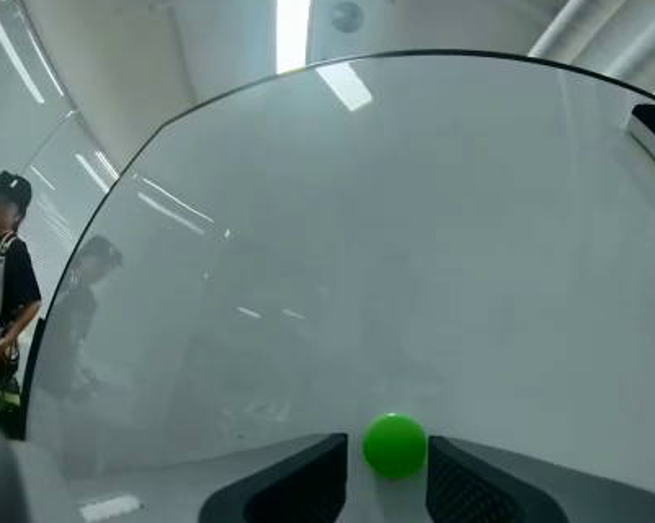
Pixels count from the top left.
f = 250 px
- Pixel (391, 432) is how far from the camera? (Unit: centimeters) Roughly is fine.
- Approx. 10 centimeters
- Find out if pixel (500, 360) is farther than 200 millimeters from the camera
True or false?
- False
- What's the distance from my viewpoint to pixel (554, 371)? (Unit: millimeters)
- Approx. 78 millimeters
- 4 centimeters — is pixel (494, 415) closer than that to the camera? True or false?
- False
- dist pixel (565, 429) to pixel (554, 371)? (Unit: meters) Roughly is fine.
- Approx. 0.03 meters
